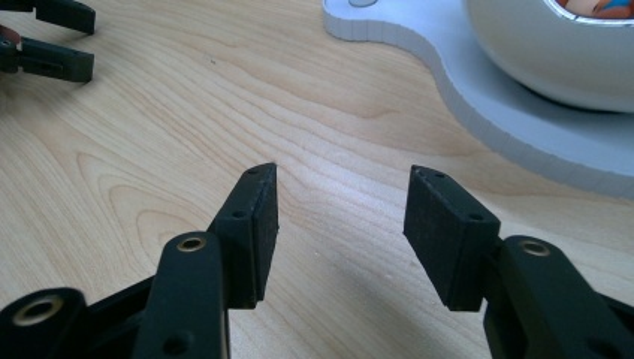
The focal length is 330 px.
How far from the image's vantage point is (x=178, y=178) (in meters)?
0.181

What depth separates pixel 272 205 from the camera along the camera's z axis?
9.7 cm

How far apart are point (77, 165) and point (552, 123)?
262 millimetres

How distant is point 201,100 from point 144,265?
0.110m

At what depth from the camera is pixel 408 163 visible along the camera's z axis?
16.2 centimetres

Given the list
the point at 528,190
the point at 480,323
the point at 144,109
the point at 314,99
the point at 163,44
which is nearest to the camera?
the point at 480,323

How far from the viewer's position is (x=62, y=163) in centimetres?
20.4

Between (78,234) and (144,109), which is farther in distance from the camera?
(144,109)

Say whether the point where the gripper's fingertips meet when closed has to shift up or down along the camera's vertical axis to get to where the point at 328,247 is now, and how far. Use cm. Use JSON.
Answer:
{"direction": "down", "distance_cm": 2.4}

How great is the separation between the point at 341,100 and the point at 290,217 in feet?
0.258

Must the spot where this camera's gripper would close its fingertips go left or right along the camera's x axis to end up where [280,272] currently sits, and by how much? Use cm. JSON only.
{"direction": "left", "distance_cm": 2.5}

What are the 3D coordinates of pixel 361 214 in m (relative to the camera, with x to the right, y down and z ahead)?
(0.021, 0.016, 0.151)

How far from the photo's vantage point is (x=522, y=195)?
5.63 inches

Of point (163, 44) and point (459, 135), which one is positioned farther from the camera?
point (163, 44)

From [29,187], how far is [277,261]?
169 mm

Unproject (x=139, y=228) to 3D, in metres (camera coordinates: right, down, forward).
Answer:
(-0.091, 0.025, 0.167)

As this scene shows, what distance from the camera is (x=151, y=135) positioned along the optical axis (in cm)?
20.4

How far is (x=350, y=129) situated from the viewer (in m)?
0.179

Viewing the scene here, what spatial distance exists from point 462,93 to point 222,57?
0.167m

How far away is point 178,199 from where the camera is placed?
0.173 metres

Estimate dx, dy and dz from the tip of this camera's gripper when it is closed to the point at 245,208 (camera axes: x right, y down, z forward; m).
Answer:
(-0.026, 0.000, -0.035)

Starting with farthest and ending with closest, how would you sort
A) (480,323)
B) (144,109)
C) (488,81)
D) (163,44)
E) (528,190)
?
(163,44)
(144,109)
(488,81)
(528,190)
(480,323)

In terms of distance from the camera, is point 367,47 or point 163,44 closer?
point 367,47

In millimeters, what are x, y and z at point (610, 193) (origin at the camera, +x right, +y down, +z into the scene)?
(123, 6, 135)

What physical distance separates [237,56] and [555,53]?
19.2 cm

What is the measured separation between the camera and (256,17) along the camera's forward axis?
0.847 ft

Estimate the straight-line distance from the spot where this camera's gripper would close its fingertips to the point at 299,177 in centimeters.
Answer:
5.9
